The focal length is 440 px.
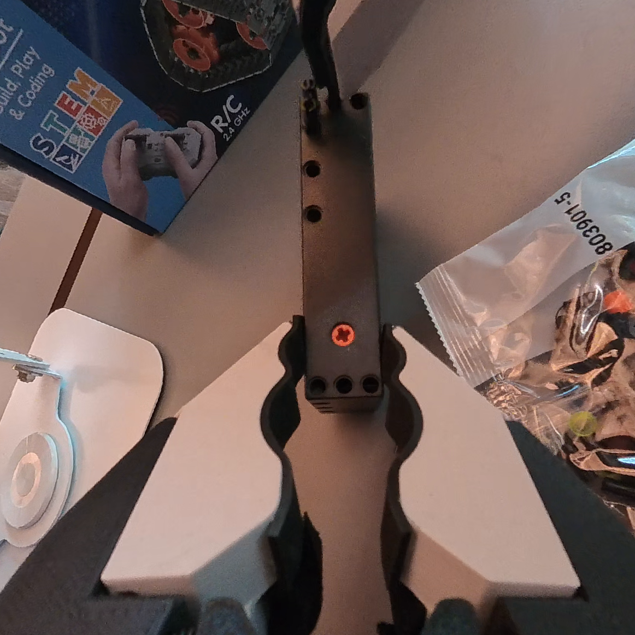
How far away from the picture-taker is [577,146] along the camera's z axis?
0.576 ft

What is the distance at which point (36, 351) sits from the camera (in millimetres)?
354

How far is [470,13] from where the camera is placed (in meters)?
0.229

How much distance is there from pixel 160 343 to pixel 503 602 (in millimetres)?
255

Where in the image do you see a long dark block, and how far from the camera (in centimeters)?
(337, 247), 14.5 centimeters

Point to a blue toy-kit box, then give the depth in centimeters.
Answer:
(45, 48), 22.4 centimeters

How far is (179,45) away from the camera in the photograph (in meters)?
0.253

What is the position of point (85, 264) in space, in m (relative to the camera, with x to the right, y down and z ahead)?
(-0.179, -0.037, 0.363)

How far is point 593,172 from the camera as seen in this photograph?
15.5 centimetres

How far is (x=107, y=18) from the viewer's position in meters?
0.230

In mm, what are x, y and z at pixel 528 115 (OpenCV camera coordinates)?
(89, -82, 192)

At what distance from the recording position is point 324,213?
5.87 inches

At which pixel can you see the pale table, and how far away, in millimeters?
(527, 20), 209 millimeters

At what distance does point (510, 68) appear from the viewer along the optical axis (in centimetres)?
20.6
